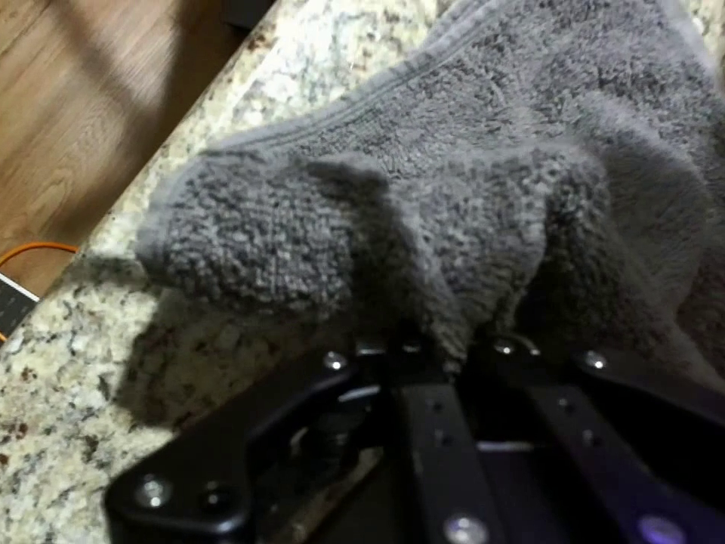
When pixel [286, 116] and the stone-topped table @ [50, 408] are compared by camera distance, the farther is pixel [286, 116].
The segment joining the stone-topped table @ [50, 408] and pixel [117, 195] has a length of 88.6 cm.
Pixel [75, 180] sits 97.6 cm from the camera.
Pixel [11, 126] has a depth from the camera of 94.4 cm.
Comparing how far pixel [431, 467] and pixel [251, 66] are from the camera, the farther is pixel [251, 66].
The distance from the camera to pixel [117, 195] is 99.9 cm.
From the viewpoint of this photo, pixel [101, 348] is 20.9 cm away.
